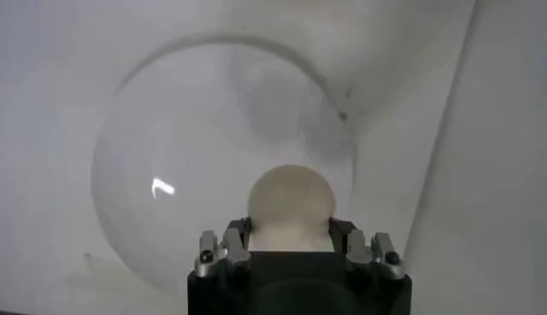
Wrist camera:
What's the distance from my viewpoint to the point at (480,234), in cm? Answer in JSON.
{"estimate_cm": 35.1}
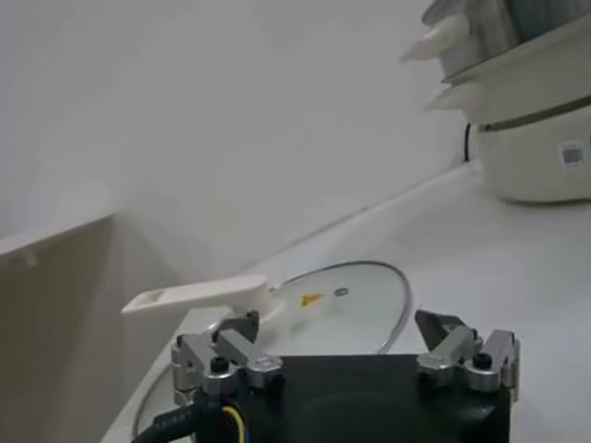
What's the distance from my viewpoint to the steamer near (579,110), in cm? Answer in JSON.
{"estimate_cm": 29.3}
